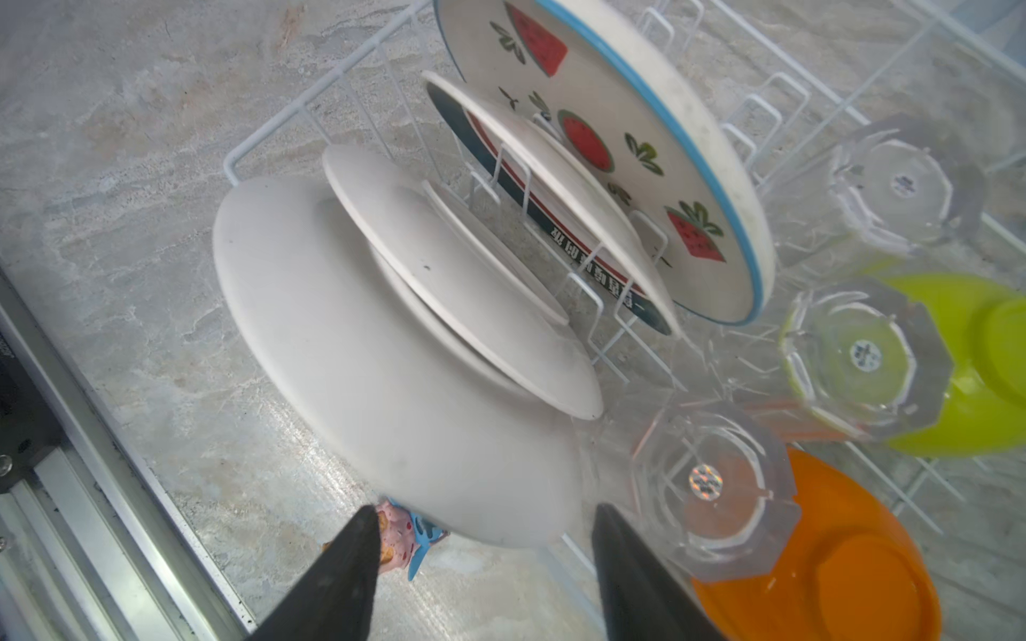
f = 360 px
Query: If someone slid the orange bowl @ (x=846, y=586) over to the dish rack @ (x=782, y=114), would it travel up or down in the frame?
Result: up
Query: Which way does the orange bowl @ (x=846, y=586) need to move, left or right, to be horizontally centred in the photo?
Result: left
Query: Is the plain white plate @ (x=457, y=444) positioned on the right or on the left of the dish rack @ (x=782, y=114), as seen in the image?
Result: left
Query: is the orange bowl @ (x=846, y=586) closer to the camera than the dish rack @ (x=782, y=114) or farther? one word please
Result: closer
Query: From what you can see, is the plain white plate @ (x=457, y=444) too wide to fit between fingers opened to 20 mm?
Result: yes
